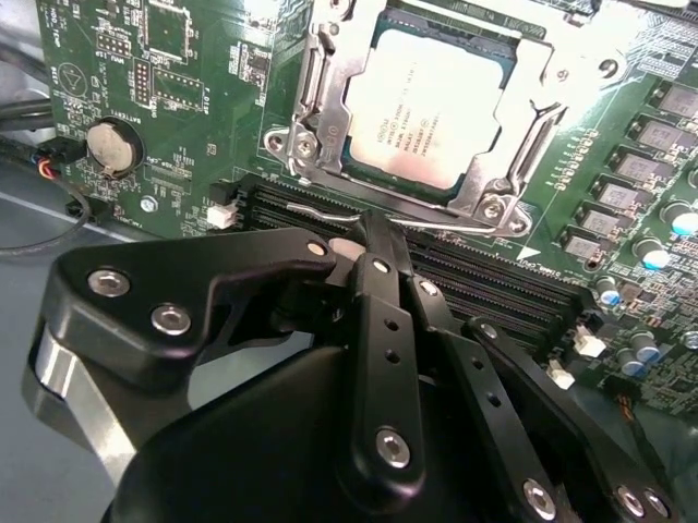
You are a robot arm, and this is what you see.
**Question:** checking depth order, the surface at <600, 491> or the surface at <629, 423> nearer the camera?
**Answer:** surface at <600, 491>

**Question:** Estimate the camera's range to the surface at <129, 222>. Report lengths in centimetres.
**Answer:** 20.2

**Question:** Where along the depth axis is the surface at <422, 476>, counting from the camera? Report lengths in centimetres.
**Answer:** 6.1

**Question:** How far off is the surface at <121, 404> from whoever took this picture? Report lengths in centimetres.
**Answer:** 6.3

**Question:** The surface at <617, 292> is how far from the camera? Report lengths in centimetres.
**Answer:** 15.8

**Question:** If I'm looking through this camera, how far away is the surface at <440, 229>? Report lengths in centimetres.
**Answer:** 16.7

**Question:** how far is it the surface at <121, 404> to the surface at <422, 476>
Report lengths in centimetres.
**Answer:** 4.5

